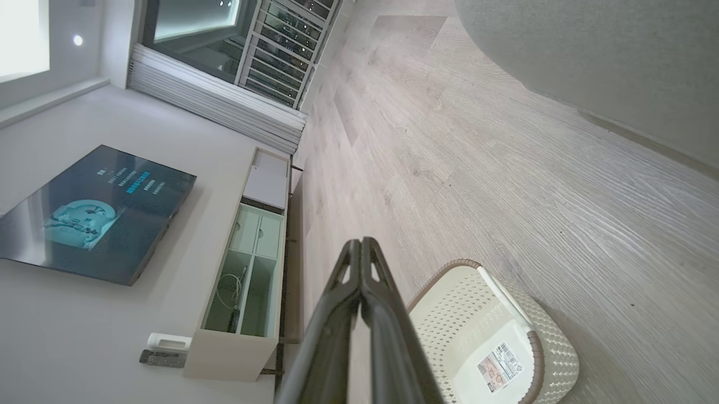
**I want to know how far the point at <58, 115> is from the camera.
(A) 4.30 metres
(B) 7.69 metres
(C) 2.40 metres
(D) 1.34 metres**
C

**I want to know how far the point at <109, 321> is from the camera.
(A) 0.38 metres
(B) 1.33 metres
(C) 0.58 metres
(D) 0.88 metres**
B

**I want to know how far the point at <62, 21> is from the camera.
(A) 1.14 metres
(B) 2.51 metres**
B

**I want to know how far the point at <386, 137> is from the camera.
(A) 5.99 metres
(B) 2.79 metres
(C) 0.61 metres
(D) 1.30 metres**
D

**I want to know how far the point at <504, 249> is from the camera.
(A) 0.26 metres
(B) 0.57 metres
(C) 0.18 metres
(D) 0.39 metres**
B

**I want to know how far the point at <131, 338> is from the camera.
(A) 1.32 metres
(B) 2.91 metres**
A

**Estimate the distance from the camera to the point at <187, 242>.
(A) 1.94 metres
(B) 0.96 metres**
A

